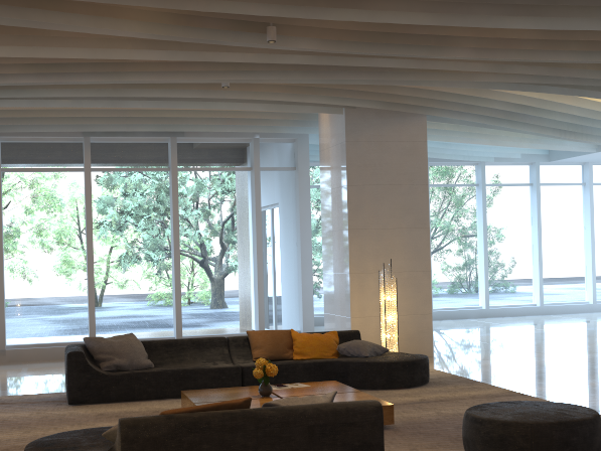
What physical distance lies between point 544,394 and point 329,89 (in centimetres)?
472

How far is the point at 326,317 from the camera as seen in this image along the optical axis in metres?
13.7

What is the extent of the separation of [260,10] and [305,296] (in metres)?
8.20

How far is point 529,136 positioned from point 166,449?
13614mm

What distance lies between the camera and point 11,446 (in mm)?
7294

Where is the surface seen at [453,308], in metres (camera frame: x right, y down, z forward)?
(3.43, 1.87, 20.09)

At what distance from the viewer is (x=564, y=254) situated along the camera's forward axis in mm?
21014

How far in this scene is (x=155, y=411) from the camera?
885 centimetres

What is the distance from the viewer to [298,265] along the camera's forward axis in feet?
49.7

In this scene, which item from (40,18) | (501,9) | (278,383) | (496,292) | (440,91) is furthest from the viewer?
(496,292)

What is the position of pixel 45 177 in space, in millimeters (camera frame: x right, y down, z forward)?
(-4051, -759, 14114)

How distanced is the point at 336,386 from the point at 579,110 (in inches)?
339

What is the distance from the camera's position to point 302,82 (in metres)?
10.3

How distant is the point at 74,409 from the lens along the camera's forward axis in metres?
9.07

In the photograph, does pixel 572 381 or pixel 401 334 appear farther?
pixel 401 334

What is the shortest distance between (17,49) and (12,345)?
21.7ft

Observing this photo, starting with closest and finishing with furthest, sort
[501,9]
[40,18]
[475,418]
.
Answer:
[475,418], [40,18], [501,9]

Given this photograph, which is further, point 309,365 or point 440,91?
point 440,91

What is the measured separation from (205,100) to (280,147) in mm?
3577

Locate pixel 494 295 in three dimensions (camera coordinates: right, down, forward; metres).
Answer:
(4.43, 1.60, 20.48)

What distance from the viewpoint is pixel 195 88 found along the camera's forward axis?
35.7ft

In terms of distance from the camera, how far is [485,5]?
312 inches

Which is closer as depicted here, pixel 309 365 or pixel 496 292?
pixel 309 365
